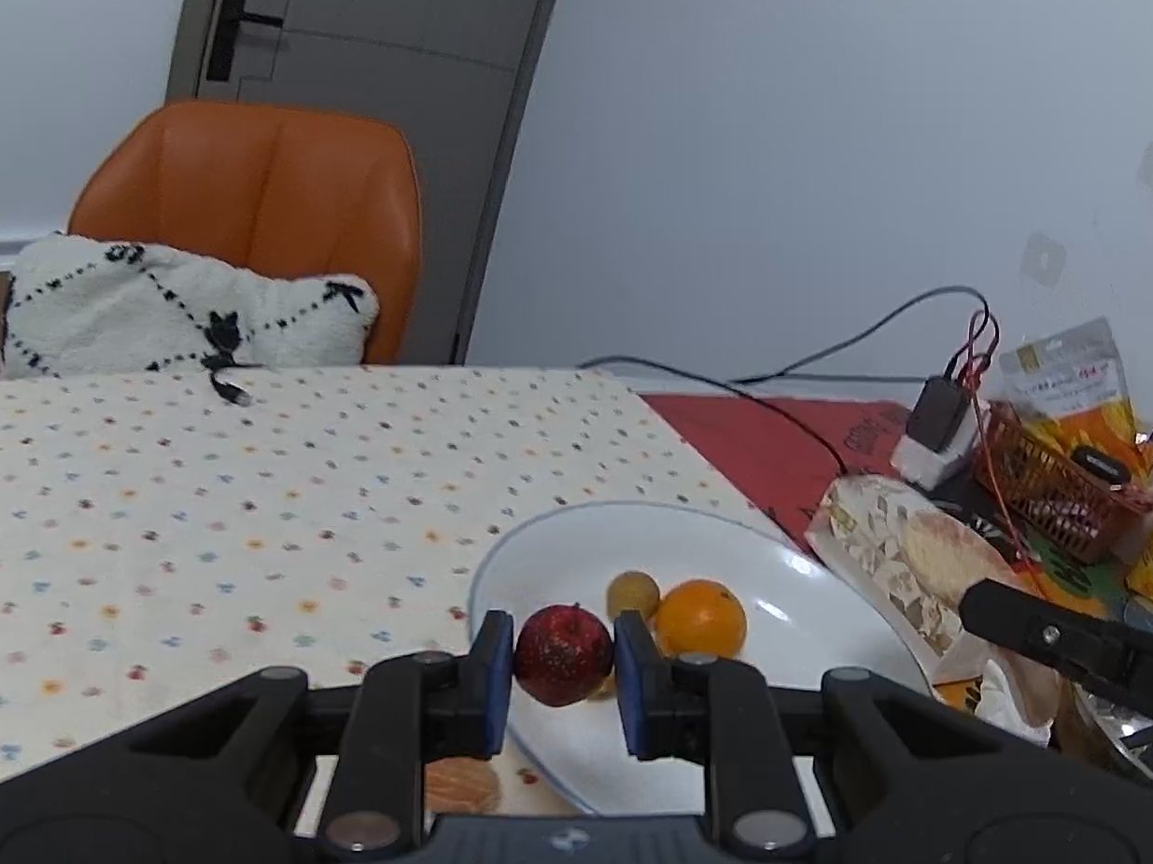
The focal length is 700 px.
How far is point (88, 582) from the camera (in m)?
0.243
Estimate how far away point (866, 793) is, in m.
0.071
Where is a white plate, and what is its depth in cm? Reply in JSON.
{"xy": [809, 624], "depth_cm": 31.8}
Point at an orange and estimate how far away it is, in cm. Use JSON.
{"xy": [701, 616], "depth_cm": 28.2}
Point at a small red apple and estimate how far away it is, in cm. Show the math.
Position in the image: (566, 654)
Edge pixels: (527, 620), (596, 688)
Size in pixels = √((596 - 527)² + (688 - 620)²) = 97 px
Physical size ≈ 2.0 cm
Depth = focal length × physical size / size in pixels = 700 × 2.0 / 97 = 14.4 cm
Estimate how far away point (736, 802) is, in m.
0.065
